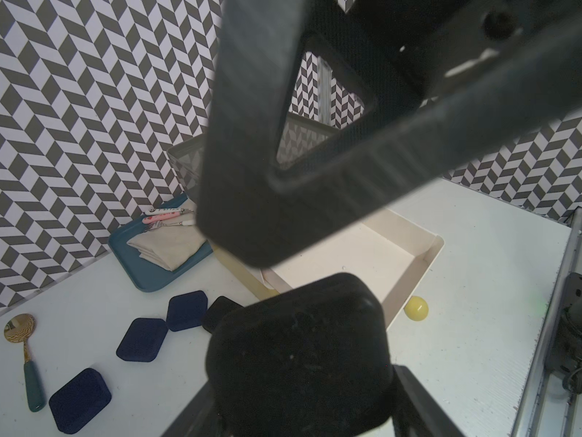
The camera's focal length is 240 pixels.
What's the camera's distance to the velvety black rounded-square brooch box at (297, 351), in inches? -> approximately 2.9 inches
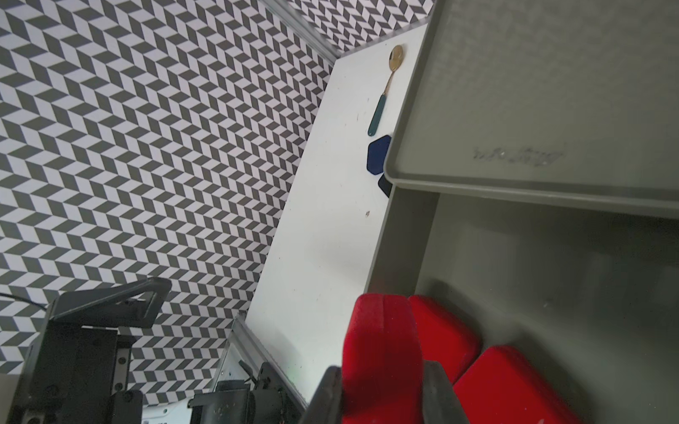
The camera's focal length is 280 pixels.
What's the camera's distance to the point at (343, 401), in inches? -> approximately 3.2 inches
